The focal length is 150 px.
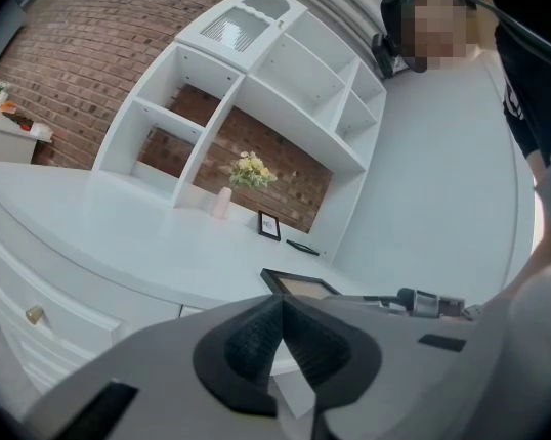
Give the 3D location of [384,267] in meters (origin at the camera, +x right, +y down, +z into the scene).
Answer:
(0.597, 0.265, 0.725)

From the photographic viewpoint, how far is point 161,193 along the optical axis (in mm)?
435

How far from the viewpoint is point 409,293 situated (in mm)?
148

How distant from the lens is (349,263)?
921mm

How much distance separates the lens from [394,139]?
0.886 metres

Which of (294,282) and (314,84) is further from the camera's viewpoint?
(314,84)

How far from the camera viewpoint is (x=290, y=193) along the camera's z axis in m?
0.890

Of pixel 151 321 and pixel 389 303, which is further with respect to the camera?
pixel 389 303

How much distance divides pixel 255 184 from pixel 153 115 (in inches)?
17.21

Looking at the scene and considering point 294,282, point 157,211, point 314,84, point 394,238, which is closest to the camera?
point 294,282

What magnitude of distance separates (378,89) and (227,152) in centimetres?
101.0

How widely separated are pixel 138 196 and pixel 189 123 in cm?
24.8

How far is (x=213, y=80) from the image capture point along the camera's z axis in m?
0.436

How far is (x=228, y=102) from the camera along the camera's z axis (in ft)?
1.458

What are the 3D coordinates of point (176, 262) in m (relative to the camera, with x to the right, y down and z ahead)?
(-0.127, 0.055, 0.176)

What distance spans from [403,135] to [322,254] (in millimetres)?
1033

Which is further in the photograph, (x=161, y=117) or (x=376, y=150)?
(x=376, y=150)

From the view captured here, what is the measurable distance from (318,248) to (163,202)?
71.2 centimetres

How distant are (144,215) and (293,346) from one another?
1.074ft

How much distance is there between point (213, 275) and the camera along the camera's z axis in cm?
19.2

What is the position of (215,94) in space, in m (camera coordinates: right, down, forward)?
(-0.260, -0.539, 0.530)

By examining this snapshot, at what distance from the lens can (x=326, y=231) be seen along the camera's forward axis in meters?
0.792

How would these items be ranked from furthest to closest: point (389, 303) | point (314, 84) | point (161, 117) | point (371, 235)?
1. point (371, 235)
2. point (314, 84)
3. point (161, 117)
4. point (389, 303)
